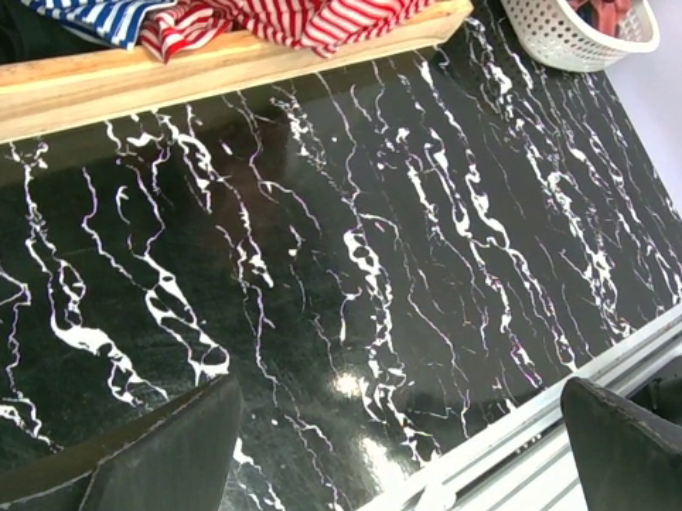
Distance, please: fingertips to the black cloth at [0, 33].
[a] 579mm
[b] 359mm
b
